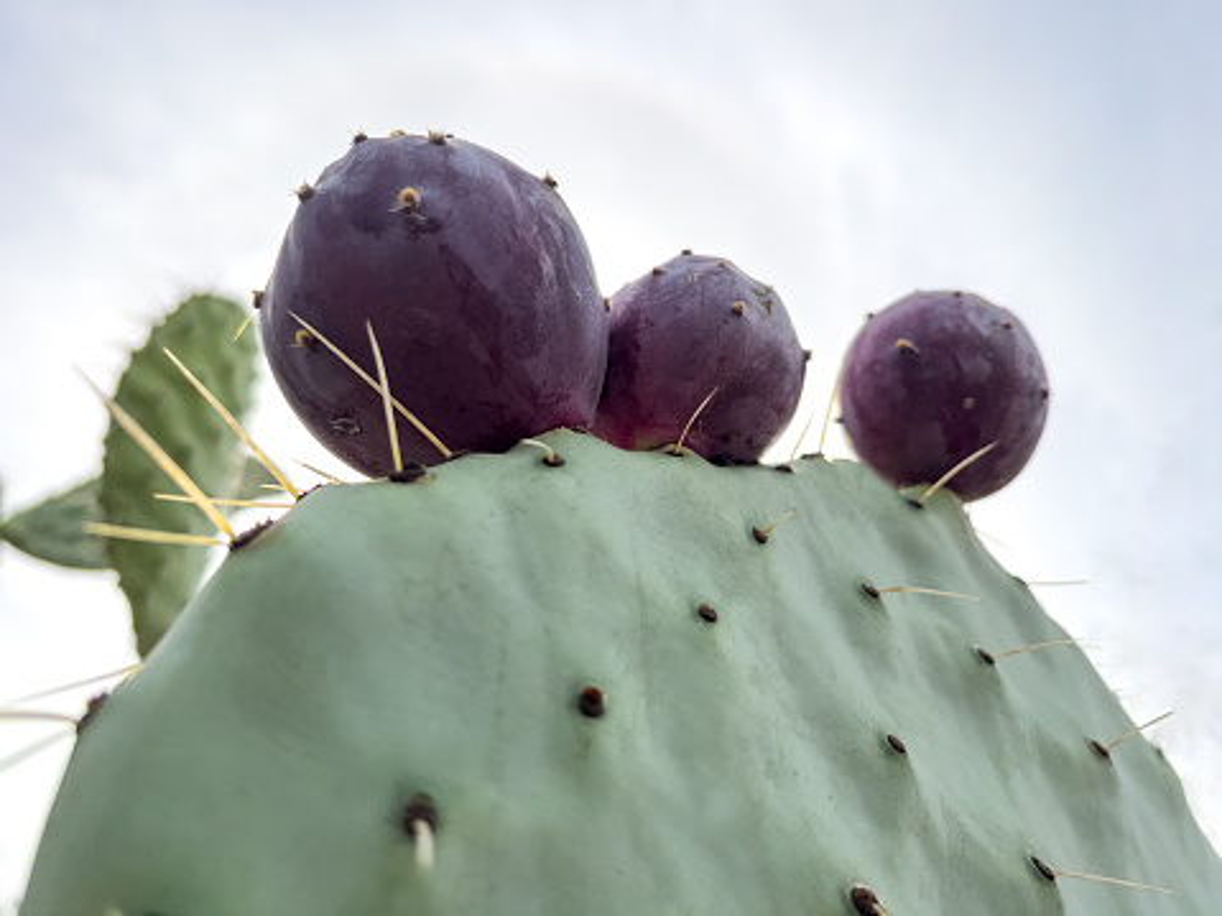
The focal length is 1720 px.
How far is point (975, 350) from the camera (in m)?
0.359
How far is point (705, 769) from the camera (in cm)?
24.2
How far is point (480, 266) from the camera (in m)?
0.266
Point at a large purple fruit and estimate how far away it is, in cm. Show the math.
Pixel: (434, 302)
Edges: (279, 256), (605, 353)
Size in the image = √((605 − 279)² + (353 − 256)²) = 340 px
True size ≈ 5.3 cm
Distance from the camera = focal length × true size ÷ size in the image = 1720 × 5.3 ÷ 340 = 26.8 cm
